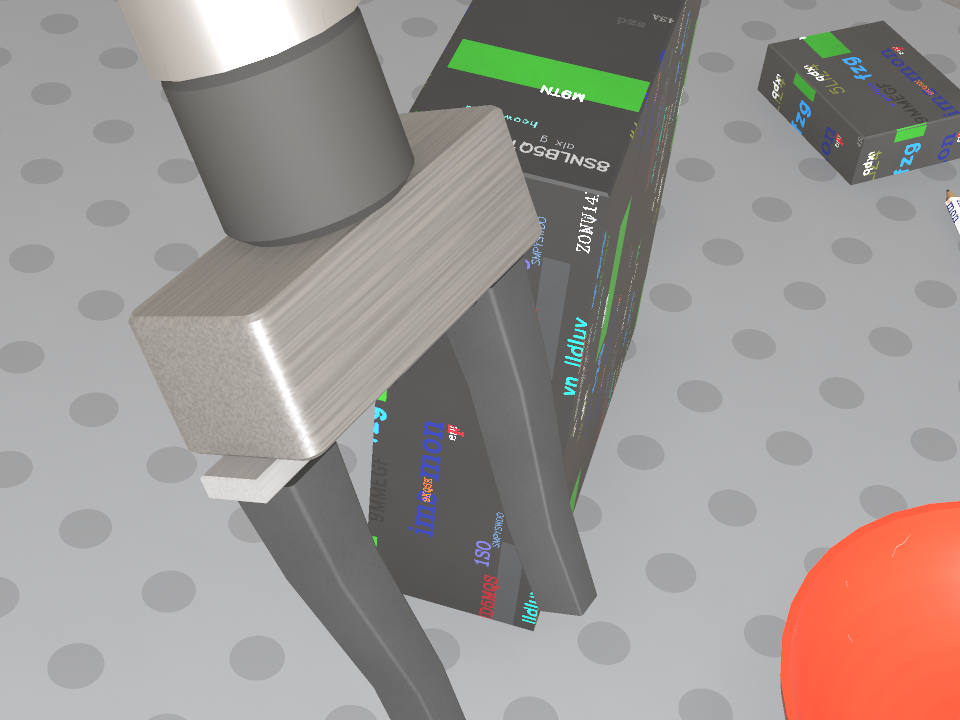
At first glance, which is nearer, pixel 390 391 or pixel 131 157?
pixel 390 391

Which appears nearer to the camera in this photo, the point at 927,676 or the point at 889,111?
the point at 927,676

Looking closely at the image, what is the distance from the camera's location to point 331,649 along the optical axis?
564mm

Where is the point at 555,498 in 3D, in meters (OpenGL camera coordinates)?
(0.019, -0.036, -0.430)

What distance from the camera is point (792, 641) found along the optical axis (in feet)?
1.740

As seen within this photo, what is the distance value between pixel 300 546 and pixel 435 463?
0.175m

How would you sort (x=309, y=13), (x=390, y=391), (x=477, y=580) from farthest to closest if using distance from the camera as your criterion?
(x=477, y=580), (x=390, y=391), (x=309, y=13)

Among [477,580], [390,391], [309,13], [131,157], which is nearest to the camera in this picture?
[309,13]

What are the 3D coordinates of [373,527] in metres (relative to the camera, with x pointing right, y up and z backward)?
(-0.036, -0.056, -0.563)

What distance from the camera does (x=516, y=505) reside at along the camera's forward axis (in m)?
0.432

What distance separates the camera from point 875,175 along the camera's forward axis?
0.781 meters

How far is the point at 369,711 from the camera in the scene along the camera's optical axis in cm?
54.7

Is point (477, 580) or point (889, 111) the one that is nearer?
point (477, 580)

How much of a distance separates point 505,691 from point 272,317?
0.263 metres

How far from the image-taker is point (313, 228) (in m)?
0.347

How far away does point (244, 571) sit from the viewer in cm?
58.5

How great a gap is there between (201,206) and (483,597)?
247 mm

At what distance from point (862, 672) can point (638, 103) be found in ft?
0.703

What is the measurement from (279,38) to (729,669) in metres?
0.321

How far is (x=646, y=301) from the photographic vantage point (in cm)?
70.7

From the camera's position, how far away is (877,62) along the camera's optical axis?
806mm

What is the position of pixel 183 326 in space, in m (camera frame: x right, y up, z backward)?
(-0.060, 0.007, -0.336)

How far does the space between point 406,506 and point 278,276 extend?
222mm
